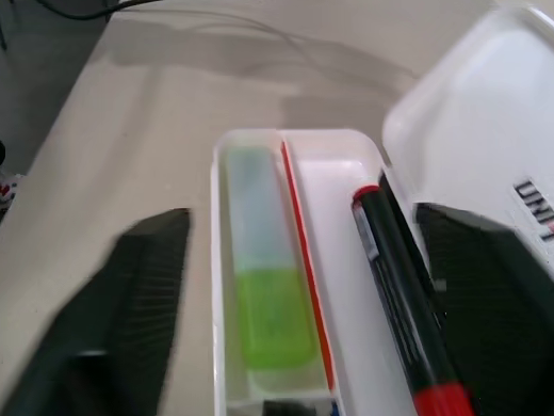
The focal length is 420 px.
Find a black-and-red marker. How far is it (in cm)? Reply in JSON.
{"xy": [440, 398], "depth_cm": 14.0}
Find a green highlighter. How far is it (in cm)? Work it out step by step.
Pixel: (274, 304)
Edges: (233, 261), (294, 253)
Size in pixels = √((294 - 233)² + (261 - 253)²) = 62 px
True size ≈ 2.6 cm
Distance = focal length · true size / size in pixels = 420 · 2.6 / 62 = 17.6 cm
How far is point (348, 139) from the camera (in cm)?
22.9
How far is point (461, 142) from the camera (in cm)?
18.8
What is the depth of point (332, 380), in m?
0.148
